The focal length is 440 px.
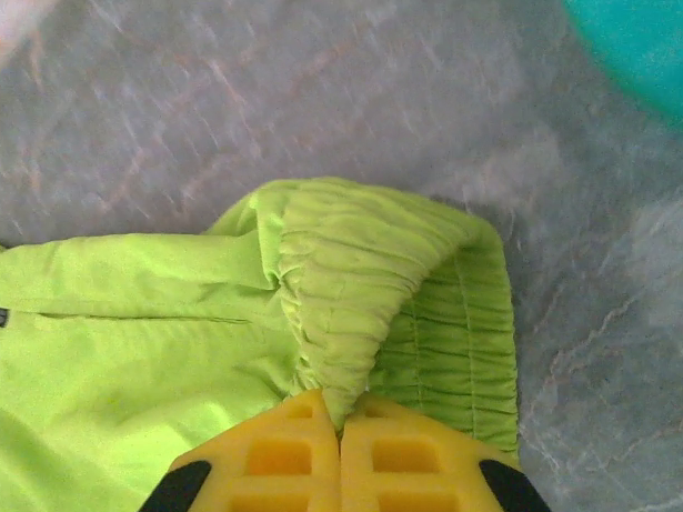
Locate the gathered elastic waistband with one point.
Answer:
(350,299)

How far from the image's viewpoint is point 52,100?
0.877 feet

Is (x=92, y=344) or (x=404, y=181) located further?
(x=92, y=344)

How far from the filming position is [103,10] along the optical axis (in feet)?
0.783

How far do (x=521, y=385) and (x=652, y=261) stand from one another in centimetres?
5.8

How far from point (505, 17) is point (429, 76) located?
0.101ft

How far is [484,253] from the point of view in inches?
5.30

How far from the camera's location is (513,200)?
148mm

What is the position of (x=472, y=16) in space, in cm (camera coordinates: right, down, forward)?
(4.6, -8.4, 14.9)

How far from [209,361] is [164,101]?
13.5 centimetres

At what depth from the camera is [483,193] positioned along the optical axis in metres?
0.152

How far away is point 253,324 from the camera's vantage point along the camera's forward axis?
0.584 ft

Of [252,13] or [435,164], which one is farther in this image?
[252,13]

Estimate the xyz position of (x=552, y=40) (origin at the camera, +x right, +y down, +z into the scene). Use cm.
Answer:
(6.9, -7.0, 13.8)

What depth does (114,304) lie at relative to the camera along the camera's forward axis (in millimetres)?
210

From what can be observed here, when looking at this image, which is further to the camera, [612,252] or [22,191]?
[22,191]

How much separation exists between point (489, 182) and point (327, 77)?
0.261 feet

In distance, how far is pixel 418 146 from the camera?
16.2 cm
